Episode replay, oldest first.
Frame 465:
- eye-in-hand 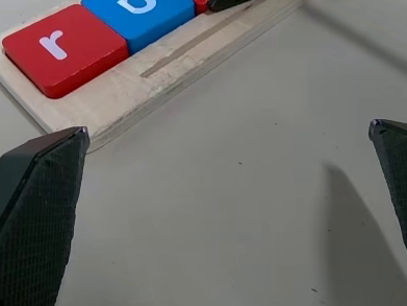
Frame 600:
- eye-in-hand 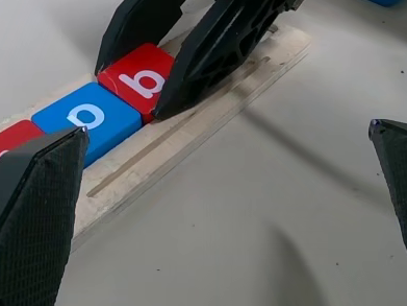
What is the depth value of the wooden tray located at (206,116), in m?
0.172 meters.

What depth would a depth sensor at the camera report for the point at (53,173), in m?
0.082 meters.

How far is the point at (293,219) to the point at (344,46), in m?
0.117 meters.

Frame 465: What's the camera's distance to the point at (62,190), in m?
0.086 meters.

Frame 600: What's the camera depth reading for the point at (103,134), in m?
0.152 meters.

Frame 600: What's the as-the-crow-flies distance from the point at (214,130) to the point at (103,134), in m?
0.046 meters.

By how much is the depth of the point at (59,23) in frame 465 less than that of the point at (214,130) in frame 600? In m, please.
0.032 meters.

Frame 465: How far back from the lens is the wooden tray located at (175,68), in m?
0.139 meters.

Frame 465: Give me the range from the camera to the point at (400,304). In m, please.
0.099 meters.

